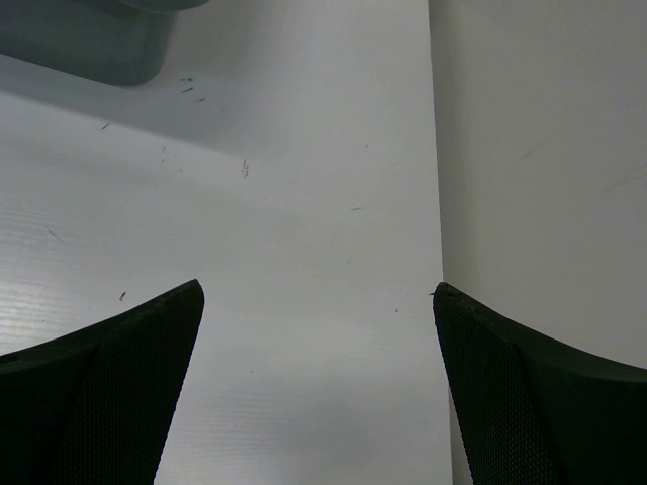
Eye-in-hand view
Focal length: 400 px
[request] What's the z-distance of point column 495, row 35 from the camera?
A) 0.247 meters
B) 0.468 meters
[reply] B
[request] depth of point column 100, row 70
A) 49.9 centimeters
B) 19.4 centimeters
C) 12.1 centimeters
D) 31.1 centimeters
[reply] D
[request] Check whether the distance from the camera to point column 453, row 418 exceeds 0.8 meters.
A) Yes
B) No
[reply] B
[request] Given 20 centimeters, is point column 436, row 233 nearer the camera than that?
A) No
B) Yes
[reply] A
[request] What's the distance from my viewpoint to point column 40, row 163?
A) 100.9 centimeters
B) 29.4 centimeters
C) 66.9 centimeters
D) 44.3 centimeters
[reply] B
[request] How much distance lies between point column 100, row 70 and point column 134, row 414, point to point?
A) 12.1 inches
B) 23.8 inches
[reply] A
